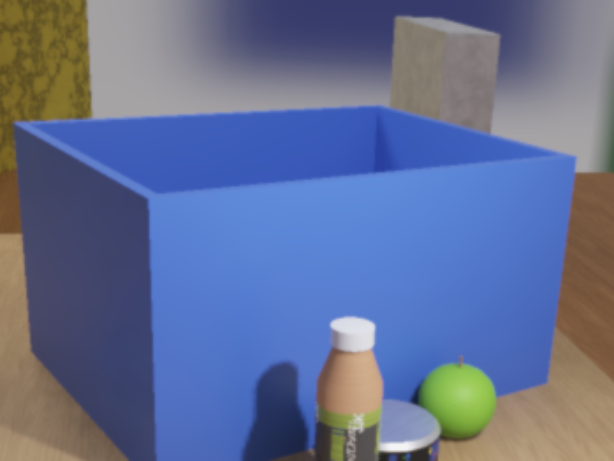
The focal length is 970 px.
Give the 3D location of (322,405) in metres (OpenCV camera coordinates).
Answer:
(0.011, 0.121, 0.659)

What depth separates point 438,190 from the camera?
2.539ft

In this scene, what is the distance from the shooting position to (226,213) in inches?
26.66

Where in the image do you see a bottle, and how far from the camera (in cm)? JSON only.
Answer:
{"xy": [347, 423], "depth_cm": 65.2}

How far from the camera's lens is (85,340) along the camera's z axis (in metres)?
0.80

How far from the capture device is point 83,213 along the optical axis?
760 mm

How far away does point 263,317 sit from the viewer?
0.71 metres

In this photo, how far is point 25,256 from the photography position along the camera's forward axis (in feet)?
3.01

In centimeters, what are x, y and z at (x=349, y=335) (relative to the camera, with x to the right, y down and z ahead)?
(2.8, 7.0, 64.3)

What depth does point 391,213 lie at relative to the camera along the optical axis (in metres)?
0.75

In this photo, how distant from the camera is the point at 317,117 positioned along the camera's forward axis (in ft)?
3.42

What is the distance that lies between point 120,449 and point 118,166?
0.29 m
